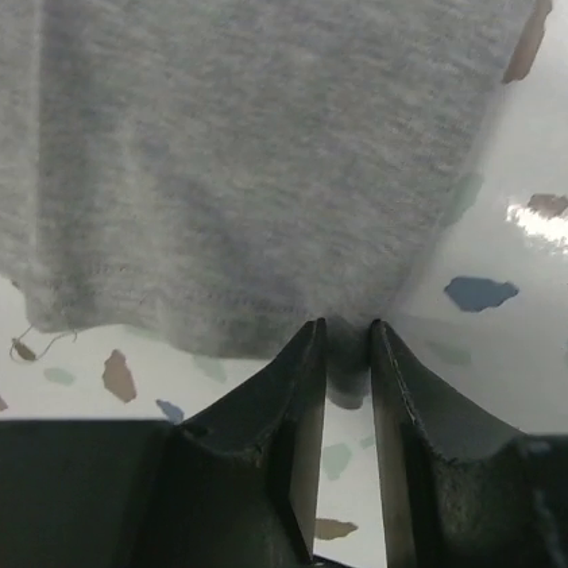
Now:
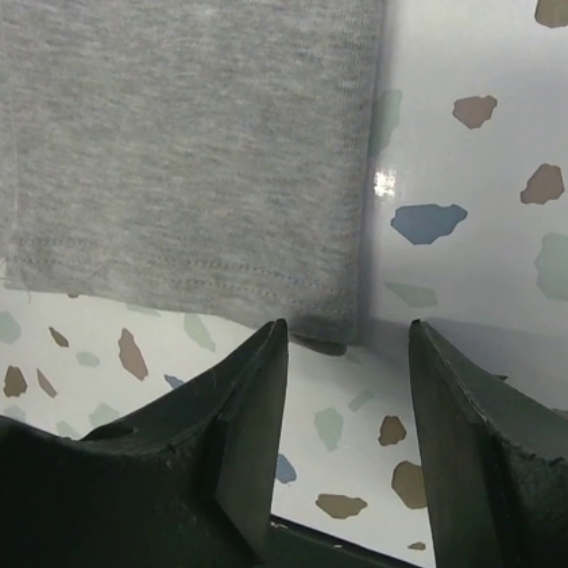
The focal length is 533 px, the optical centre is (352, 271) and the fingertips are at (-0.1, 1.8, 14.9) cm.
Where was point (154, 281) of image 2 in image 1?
[191, 319]
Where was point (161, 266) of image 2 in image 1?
[201, 303]
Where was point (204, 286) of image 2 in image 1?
[247, 329]
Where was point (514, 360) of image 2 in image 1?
[528, 412]
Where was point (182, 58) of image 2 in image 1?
[265, 96]
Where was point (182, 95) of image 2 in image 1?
[256, 131]
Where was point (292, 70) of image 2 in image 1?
[385, 136]
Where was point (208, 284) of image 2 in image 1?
[251, 326]
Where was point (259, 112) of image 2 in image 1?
[341, 166]
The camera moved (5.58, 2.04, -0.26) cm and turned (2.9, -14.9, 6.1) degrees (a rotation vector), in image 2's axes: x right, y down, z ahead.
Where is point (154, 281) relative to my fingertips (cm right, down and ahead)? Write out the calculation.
In image 1: (191, 319)
Lens distortion: small
Without the rotation = (191, 319) rotated by (-2.9, 14.9, -6.1) degrees = (341, 353)
Shift in x = 341 - 154 = 187 px
Pixels from centre = 341 - 352 = -11 px
Depth = (focal length * move right - pixels from centre * move ahead) / shift = (533 * 5.58 - (-11) * (-0.26)) / 187 = (2974.14 - 2.86) / 187 = 2971.28 / 187 = 15.9 cm
Right of the camera = (x - centre x) * depth / focal length = (154 - 352) * 15.9 / 533 = -5.9 cm
Down from the camera = (y - centre y) * depth / focal length = (281 - 271) * 15.9 / 533 = 0.3 cm
Offset = (right, down, depth) - fingertips = (-5.9, 0.3, 15.9) - (-0.1, 1.8, 14.9) = (-5.8, -1.5, 1.0) cm
Between the fingers? no
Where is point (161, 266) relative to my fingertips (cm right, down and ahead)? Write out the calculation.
In image 1: (201, 303)
Lens distortion: small
Without the rotation = (201, 303) rotated by (-2.9, 14.9, -6.1) degrees = (348, 337)
Shift in x = 348 - 161 = 187 px
Pixels from centre = 348 - 352 = -4 px
Depth = (focal length * move right - pixels from centre * move ahead) / shift = (533 * 5.58 - (-4) * (-0.26)) / 187 = (2974.14 - 1.04) / 187 = 2973.1 / 187 = 15.9 cm
Right of the camera = (x - centre x) * depth / focal length = (161 - 352) * 15.9 / 533 = -5.7 cm
Down from the camera = (y - centre y) * depth / focal length = (266 - 271) * 15.9 / 533 = -0.1 cm
Offset = (right, down, depth) - fingertips = (-5.7, -0.1, 15.9) - (-0.1, 1.8, 14.9) = (-5.6, -1.9, 1.0) cm
Between the fingers? no
